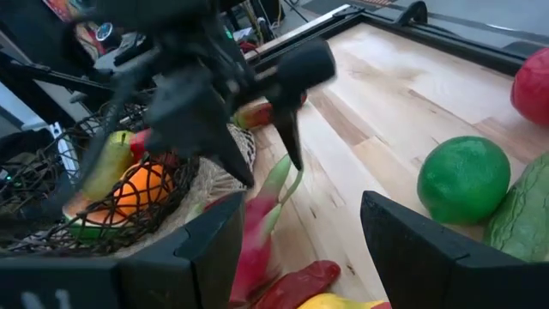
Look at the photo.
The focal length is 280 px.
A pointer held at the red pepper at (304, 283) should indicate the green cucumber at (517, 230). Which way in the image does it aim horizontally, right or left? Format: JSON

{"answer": "right"}

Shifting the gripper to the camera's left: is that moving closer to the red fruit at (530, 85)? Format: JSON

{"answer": "no"}

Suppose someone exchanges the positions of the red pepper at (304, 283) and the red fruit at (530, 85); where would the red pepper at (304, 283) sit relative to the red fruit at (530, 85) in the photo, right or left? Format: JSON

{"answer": "right"}

